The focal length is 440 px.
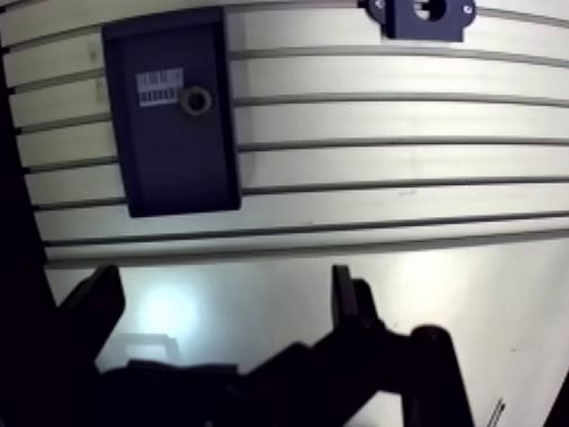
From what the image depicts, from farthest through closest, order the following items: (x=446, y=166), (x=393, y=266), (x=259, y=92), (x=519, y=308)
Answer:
(x=519, y=308), (x=393, y=266), (x=446, y=166), (x=259, y=92)

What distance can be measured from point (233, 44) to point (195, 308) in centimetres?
31.6

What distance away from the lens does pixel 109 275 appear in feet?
0.524

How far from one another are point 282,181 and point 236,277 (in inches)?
5.08

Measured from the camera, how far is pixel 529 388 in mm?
617

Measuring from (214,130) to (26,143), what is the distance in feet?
0.775

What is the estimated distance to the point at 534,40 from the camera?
0.413 meters

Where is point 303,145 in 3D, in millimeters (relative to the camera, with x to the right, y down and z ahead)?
(21, -73, 470)

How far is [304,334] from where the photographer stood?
0.549 metres

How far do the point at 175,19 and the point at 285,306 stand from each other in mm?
353

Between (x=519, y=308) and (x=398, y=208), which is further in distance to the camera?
(x=519, y=308)

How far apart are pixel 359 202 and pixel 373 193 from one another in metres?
0.019

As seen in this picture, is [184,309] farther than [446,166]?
Yes

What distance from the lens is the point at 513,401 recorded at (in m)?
0.629

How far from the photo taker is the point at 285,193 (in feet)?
1.599

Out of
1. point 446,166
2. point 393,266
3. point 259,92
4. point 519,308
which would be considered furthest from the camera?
point 519,308

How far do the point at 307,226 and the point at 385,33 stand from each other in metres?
0.234

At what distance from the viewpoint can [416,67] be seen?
0.431 meters

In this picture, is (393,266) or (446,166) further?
(393,266)

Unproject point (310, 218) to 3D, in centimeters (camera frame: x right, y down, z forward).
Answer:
(3.0, 0.6, 49.8)

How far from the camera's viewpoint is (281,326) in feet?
1.777

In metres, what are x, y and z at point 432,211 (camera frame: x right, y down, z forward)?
(0.175, -0.003, 0.498)

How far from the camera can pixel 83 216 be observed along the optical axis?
491 mm
